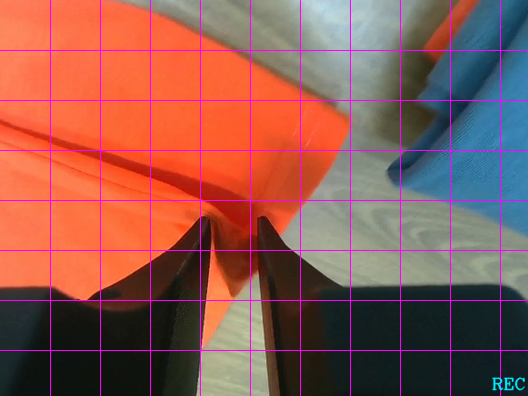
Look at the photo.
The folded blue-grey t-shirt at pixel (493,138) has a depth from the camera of 11.0cm.
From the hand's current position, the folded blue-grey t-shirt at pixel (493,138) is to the right.
